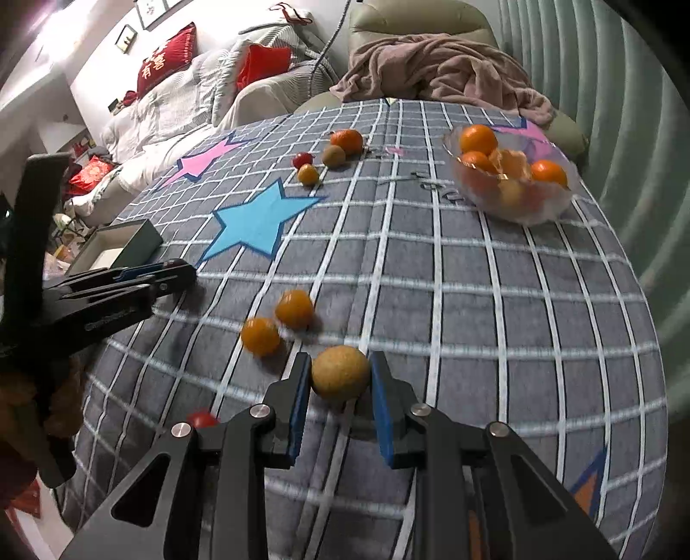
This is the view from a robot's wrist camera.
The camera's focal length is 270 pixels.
Q: Given the point at (391, 182) and the point at (172, 268), return the one closer to the camera.
A: point at (172, 268)
Q: Which is nearer in depth, the point at (462, 402) or the point at (425, 125)?
A: point at (462, 402)
Q: How far is the point at (365, 200) from me, looking through this camera? In millimetres, please. A rough figure will do. Number only.
A: 222
Q: Check: the point at (468, 377) nearer than 60mm to camera? Reply YES or NO.
A: NO
Q: the depth at the point at (347, 458)? In millimetres, please. A rough figure will do. Number only.
A: 108
